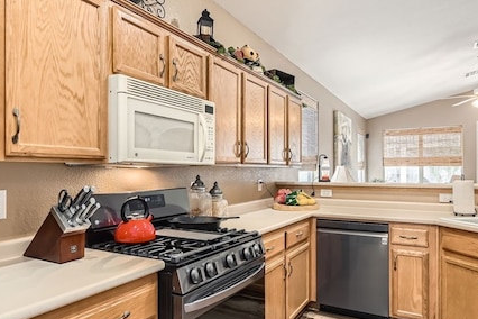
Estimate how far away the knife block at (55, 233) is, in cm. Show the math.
Edges: (54, 207), (24, 256)
Real size ≈ 24.2 cm
Size in the image = √((54 - 24)² + (256 - 207)²) = 57 px
Focal length ≈ 340 px
Depth = focal length × real size / size in the image = 340 × 24.2 / 57 = 144.4 cm
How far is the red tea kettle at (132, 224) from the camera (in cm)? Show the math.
Edges: (135, 196), (135, 244)
Real size ≈ 23.9 cm
Size in the image = 244 - 196 = 48 px
Depth = focal length × real size / size in the image = 340 × 23.9 / 48 = 169.3 cm
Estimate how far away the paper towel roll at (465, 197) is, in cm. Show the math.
Edges: (462, 179), (464, 215)
Real size ≈ 30.3 cm
Size in the image = √((464 - 462)² + (215 - 179)²) = 36 px
Depth = focal length × real size / size in the image = 340 × 30.3 / 36 = 286.2 cm
